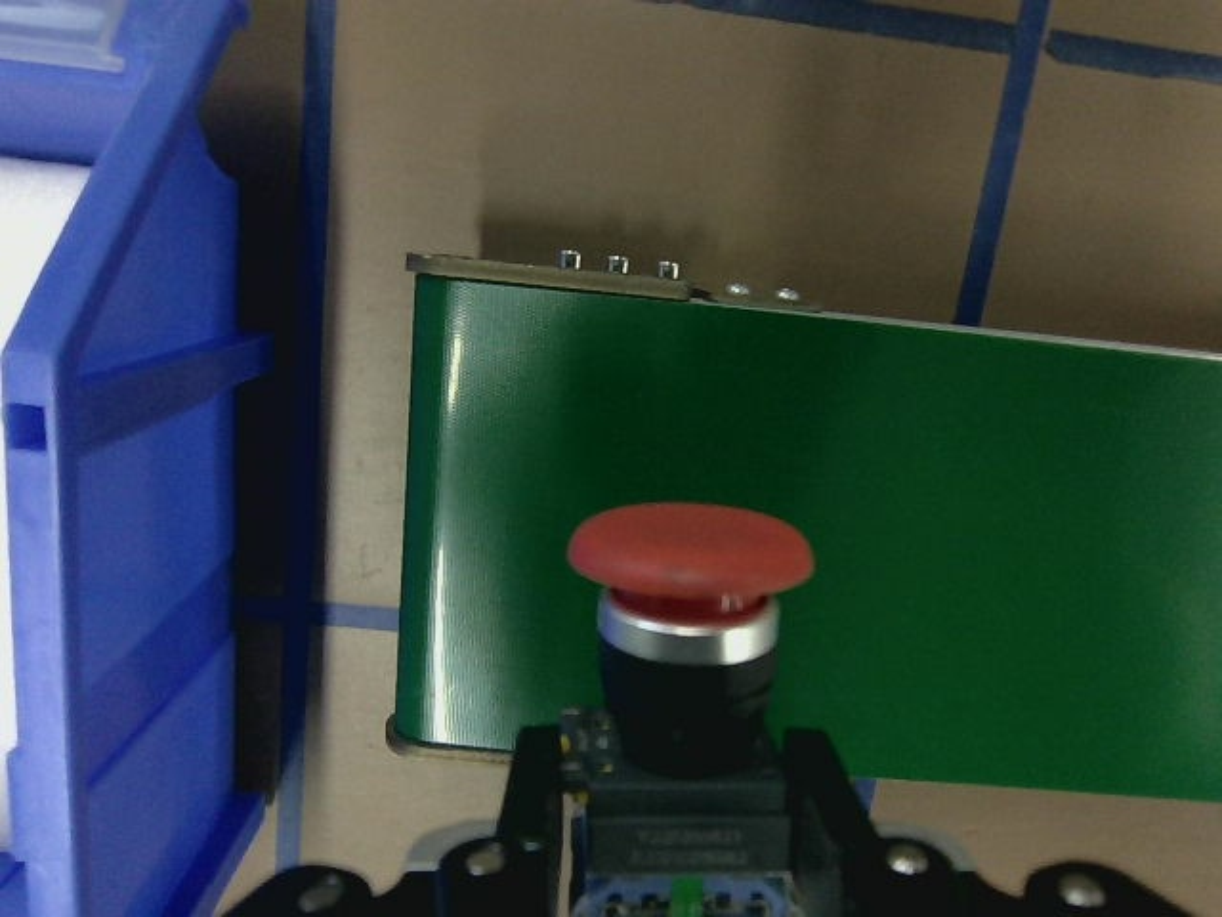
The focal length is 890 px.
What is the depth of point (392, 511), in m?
0.341
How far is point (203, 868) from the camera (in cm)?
32.0
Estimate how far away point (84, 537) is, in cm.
22.0
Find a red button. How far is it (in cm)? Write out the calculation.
Pixel: (652, 549)
Endpoints: (571, 540), (812, 563)
Span in the image = sqrt((812 - 571)^2 + (563 - 540)^2) = 242 px
Actual span: about 4.2 cm
Distance = focal length * actual span / span in the image = 890 * 4.2 / 242 = 15.4 cm
